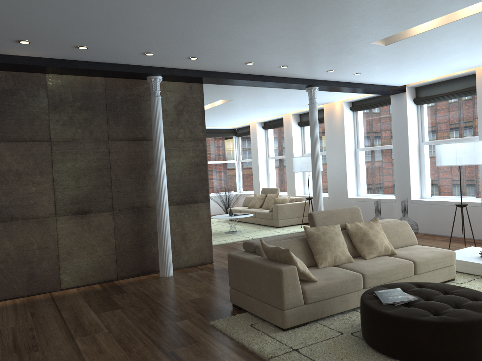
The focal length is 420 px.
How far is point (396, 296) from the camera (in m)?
3.396
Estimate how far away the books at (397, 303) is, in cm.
341.4
